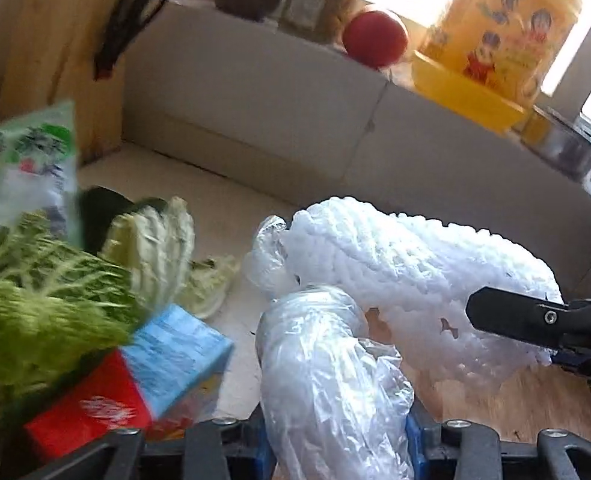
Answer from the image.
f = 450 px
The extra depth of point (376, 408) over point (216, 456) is 29 mm.
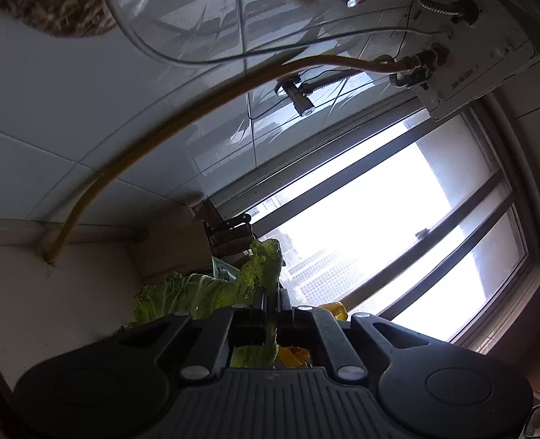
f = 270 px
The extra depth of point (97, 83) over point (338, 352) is 123 mm.
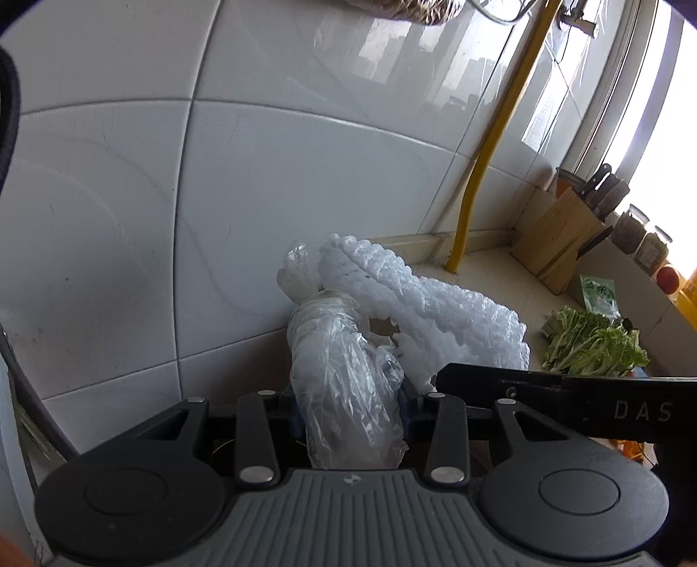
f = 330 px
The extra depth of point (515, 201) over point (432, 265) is 161 mm.
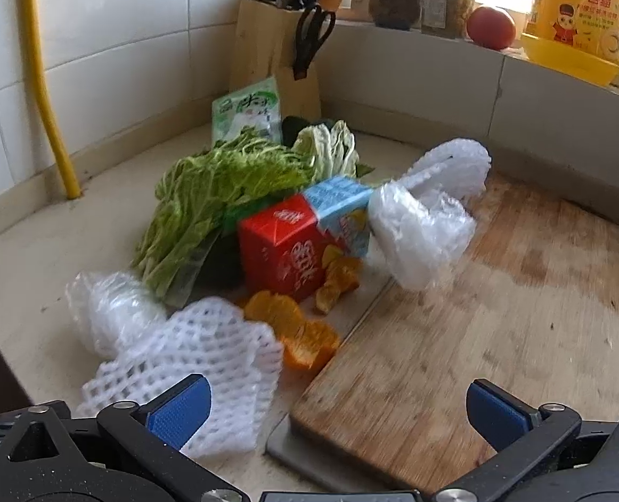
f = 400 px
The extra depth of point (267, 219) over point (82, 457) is 233 mm.
